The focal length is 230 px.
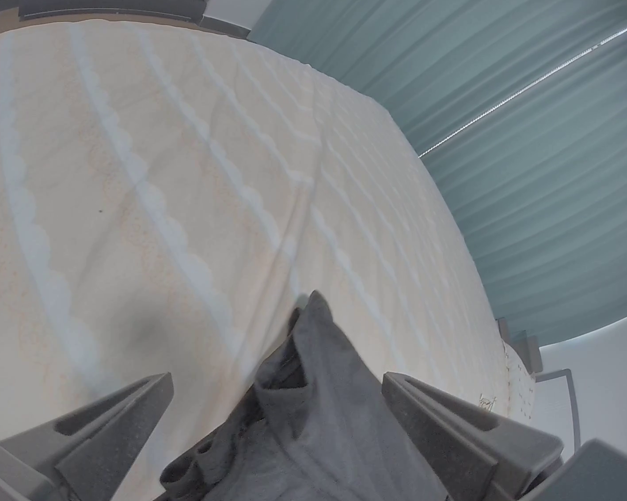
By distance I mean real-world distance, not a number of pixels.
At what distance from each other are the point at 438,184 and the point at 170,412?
1656 mm

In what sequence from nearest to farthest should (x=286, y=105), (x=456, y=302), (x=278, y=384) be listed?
(x=278, y=384), (x=286, y=105), (x=456, y=302)

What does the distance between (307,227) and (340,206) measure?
0.081 m

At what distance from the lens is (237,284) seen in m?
0.147

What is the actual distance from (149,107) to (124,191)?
0.097 m

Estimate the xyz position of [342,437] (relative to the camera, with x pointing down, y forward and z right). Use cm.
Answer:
(15.1, 15.4, 2.9)

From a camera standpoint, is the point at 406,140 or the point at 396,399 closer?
the point at 396,399

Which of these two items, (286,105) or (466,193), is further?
(466,193)

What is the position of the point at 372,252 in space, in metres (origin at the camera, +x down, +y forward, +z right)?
(0.002, 0.294, 0.075)

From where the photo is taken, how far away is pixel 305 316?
159 millimetres

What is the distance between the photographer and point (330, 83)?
568 millimetres

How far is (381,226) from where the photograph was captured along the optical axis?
0.348 metres

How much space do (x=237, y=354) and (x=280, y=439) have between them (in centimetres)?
5.9

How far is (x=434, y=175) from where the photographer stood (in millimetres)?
1380

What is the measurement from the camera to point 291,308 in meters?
0.171

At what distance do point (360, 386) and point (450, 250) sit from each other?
2.155ft

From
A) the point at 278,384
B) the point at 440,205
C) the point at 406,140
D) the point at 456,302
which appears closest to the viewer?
the point at 278,384

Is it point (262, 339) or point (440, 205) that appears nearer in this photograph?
point (262, 339)

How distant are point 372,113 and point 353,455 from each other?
928 mm

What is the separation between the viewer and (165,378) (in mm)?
73

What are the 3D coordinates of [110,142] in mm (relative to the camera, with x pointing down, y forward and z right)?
(-81, 115, -139)

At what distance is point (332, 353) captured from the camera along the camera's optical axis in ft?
0.550

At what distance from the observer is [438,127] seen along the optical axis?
1247mm
